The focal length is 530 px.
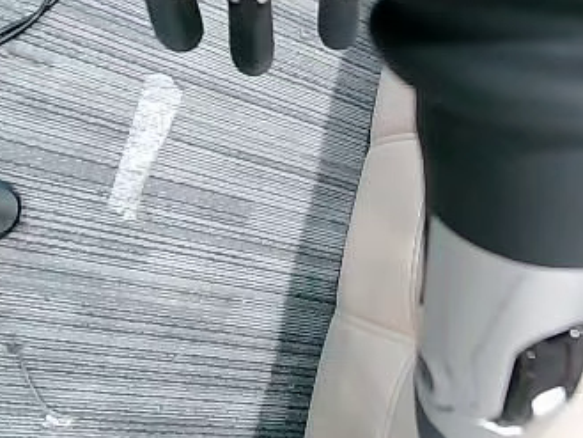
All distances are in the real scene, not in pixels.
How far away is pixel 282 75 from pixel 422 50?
0.624m

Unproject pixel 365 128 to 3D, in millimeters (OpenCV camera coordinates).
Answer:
(99, -123, 702)

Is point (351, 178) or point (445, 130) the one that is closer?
point (445, 130)

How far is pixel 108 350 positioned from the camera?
595mm

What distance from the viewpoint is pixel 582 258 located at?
0.214 feet

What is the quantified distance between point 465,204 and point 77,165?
0.569m

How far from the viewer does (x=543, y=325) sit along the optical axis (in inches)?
2.83

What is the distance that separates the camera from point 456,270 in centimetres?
7.4

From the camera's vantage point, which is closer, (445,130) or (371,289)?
(445,130)

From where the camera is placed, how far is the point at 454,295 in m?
0.076

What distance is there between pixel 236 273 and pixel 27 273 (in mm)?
210

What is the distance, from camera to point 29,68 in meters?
0.558

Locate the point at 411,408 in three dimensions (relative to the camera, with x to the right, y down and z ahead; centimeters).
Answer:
(10.3, 15.9, 46.8)

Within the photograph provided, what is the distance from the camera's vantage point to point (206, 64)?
2.058 ft

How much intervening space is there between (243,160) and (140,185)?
0.391 feet

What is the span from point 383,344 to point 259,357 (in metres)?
0.167

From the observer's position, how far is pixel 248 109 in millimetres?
646

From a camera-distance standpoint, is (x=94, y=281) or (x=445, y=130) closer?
(x=445, y=130)

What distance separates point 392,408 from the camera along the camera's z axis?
1.648 feet

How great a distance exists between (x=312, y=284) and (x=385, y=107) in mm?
244

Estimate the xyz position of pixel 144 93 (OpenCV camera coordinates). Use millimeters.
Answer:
(-164, -142, 601)
